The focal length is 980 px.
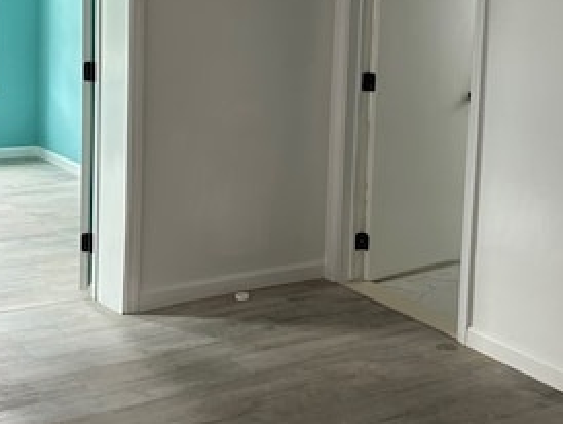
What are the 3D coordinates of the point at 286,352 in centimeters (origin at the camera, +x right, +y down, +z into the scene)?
(2, 54, 390)

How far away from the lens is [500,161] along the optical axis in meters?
3.79

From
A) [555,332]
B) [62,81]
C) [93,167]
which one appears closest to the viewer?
[555,332]

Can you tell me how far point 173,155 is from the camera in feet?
14.0

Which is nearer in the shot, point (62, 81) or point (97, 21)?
point (97, 21)

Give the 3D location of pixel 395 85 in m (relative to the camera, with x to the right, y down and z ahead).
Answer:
(0.55, -0.61, 4.67)

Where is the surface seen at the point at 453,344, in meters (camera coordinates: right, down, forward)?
(0.70, 0.53, 4.04)

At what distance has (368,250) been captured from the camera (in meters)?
4.79

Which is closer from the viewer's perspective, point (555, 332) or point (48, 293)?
point (555, 332)

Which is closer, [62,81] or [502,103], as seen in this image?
[502,103]

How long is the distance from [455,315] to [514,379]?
69 centimetres

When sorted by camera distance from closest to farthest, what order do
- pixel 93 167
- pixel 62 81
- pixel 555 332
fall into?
pixel 555 332, pixel 93 167, pixel 62 81

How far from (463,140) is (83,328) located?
2.13 m

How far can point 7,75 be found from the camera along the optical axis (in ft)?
24.5

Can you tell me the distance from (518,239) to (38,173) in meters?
4.32

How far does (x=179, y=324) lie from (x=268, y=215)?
2.36ft

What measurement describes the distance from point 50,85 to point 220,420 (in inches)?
186

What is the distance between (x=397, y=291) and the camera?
4.73m

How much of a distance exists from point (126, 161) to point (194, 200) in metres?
0.39

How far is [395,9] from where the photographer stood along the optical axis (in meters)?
4.55

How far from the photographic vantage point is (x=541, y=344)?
146 inches

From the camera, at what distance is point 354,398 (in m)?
3.51

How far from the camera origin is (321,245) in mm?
4824
